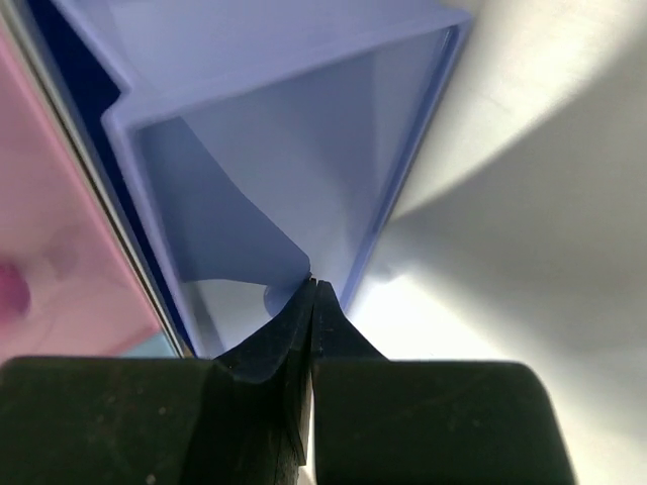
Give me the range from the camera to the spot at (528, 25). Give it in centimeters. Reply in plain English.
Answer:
The spot at (528, 25) sits about 8.2 cm away.
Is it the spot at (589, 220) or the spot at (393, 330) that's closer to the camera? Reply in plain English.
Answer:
the spot at (589, 220)
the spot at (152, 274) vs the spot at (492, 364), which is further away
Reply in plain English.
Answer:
Farther: the spot at (152, 274)
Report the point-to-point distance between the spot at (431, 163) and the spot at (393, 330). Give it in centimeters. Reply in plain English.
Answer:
roughly 9.6 cm
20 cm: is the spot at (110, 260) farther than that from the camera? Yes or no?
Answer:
No.
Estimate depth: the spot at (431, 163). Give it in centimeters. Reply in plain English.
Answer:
Looks like 12.2 cm.
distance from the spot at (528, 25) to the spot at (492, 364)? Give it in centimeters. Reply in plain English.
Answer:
Roughly 7.8 cm.
